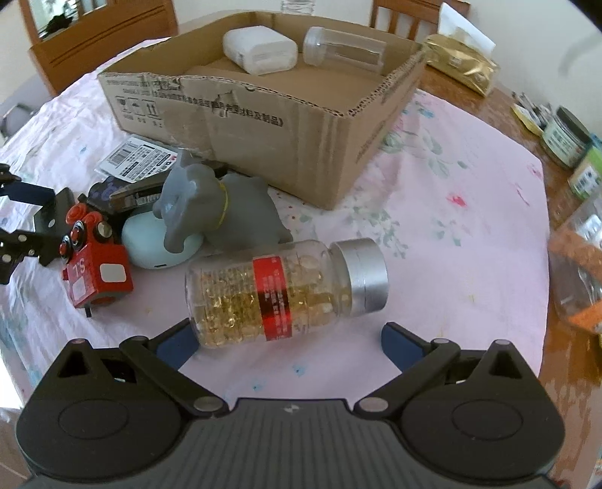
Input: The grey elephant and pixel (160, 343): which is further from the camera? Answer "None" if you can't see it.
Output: The grey elephant.
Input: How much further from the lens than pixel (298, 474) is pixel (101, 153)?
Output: 19 cm.
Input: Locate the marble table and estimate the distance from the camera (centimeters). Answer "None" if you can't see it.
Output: None
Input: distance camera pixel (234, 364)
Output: 14 cm.
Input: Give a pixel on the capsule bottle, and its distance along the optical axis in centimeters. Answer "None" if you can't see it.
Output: (282, 292), 12 cm
